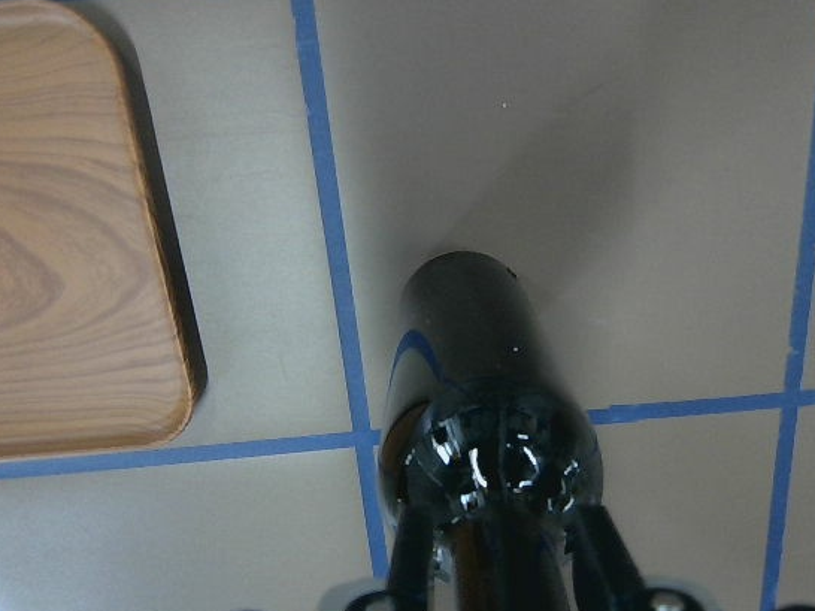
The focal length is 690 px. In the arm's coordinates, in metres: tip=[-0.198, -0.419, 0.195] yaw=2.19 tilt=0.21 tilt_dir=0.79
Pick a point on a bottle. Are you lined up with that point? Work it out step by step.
Bottle: pixel (466, 327)
Where the gripper would land: (488, 460)
Offset right in the picture ≈ -0.002 m
Offset up in the picture ≈ 0.015 m
Picture right, in the arm's axes = (cos(yaw), sin(yaw)) = (cos(2.19), sin(2.19)) = (-0.580, 0.814)
Picture up, in the arm's axes = (-sin(yaw), cos(yaw)) = (-0.814, -0.580)
Move = offset right · picture right + offset up · picture up = -0.002 · (-0.580, 0.814) + 0.015 · (-0.814, -0.580) = (-0.011, -0.010) m
Target = tip + move = (-0.198, -0.419) + (-0.011, -0.010) = (-0.209, -0.429) m
Length of the move = √((-0.011)² + (-0.010)²) = 0.015 m
Lined up (within 0.02 m)? 0.015 < 0.02, so yes
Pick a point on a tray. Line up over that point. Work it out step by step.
Tray: pixel (58, 238)
Where the gripper would land: (488, 460)
Offset right in the picture ≈ -0.196 m
Offset up in the picture ≈ 0.033 m
Picture right, in the arm's axes = (cos(yaw), sin(yaw)) = (cos(2.19), sin(2.19)) = (-0.580, 0.814)
Picture up, in the arm's axes = (-sin(yaw), cos(yaw)) = (-0.814, -0.580)
Move = offset right · picture right + offset up · picture up = -0.196 · (-0.580, 0.814) + 0.033 · (-0.814, -0.580) = (0.087, -0.179) m
Target = tip + move = (-0.198, -0.419) + (0.087, -0.179) = (-0.111, -0.598) m
Length of the move = √(0.087² + (-0.179)²) = 0.199 m
Lined up to begin with (within 0.02 m)? 0.199 ≥ 0.02, so no
